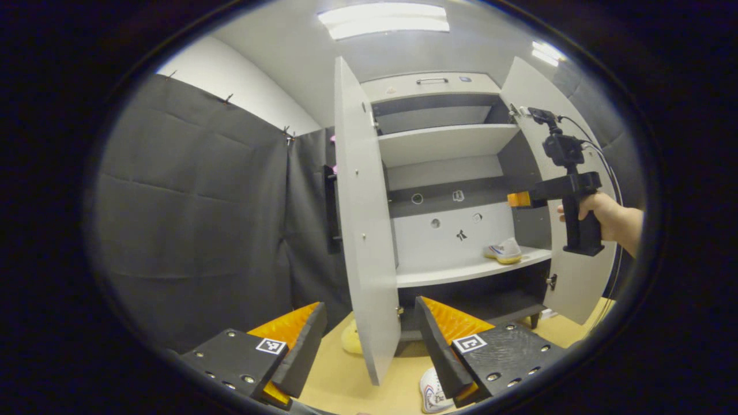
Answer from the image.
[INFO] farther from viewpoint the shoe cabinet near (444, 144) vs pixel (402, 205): Pixel (402, 205)
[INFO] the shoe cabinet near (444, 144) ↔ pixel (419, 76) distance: 35 cm
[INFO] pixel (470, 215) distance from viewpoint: 60 cm
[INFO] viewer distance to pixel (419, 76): 52 cm
